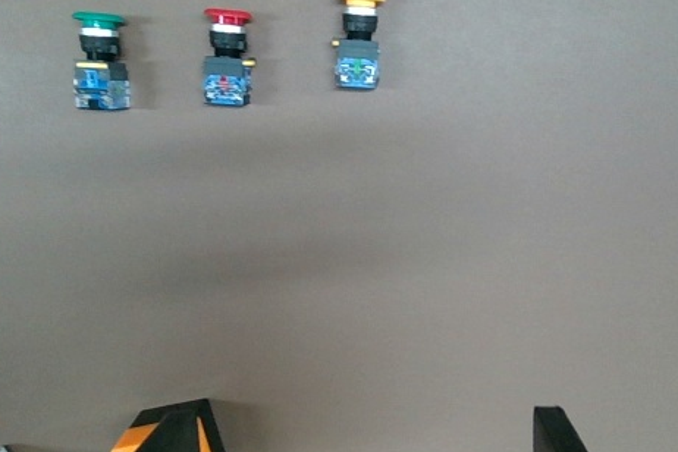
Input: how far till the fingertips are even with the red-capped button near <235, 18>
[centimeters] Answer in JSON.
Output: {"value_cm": 31.8}
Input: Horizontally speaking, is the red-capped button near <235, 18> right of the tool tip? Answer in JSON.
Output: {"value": false}
